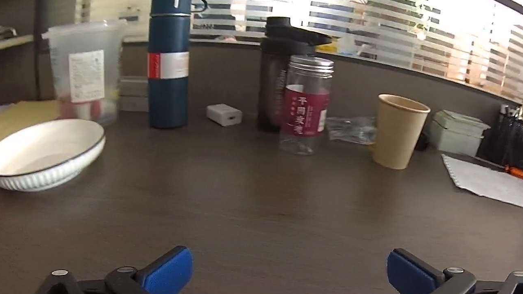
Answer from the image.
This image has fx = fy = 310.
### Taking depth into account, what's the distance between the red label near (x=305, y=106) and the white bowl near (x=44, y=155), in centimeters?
About 37.0 centimeters.

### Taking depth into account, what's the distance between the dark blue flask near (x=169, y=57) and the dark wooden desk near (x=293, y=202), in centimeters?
About 29.0 centimeters.

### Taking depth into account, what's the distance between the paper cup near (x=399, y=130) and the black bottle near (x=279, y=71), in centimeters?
About 19.6 centimeters.

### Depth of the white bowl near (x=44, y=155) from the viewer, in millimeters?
About 316 millimeters.

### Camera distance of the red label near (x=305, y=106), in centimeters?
About 39.1 centimeters.

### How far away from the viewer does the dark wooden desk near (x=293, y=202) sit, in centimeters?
About 31.8 centimeters.

